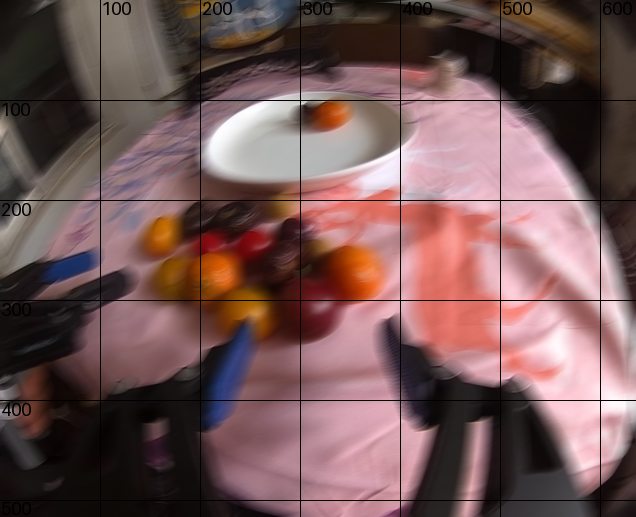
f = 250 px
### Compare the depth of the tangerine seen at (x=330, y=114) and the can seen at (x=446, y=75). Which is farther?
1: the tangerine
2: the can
2

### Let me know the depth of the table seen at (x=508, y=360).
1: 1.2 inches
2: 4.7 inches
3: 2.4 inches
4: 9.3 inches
2

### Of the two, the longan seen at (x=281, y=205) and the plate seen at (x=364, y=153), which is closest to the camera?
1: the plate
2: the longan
2

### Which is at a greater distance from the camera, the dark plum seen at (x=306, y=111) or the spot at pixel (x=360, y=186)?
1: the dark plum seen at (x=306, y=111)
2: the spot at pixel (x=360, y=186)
1

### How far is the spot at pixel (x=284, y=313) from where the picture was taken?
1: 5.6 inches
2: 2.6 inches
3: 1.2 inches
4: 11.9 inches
1

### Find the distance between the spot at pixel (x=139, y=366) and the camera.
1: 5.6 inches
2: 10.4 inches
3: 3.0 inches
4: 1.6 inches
1

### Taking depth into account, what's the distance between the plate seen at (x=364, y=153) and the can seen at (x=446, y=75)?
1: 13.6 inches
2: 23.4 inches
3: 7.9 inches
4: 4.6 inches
1

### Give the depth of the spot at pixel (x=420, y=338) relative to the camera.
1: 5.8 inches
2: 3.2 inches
1

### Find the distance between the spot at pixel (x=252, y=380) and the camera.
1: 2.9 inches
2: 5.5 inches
2

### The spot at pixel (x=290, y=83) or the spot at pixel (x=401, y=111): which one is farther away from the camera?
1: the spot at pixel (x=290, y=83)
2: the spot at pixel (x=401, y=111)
1

